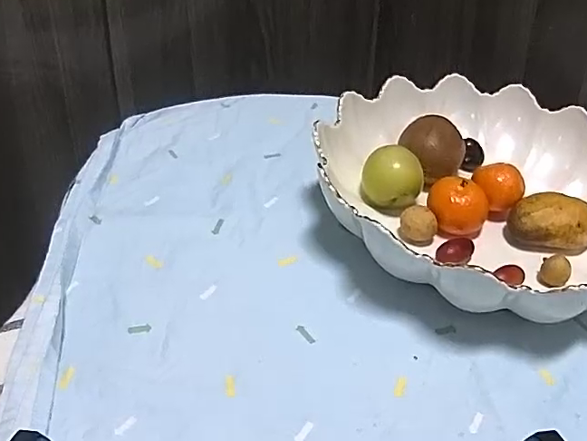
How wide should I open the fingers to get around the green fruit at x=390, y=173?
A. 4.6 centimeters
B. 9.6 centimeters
A
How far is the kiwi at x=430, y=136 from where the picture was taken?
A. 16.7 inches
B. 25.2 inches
A
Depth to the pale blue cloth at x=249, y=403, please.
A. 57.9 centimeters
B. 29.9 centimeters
B
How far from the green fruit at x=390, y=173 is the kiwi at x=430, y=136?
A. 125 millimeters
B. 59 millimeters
B
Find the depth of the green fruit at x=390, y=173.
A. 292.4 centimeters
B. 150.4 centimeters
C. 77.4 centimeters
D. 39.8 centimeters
D
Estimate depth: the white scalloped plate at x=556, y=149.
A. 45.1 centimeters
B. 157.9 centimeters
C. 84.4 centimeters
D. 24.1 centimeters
A
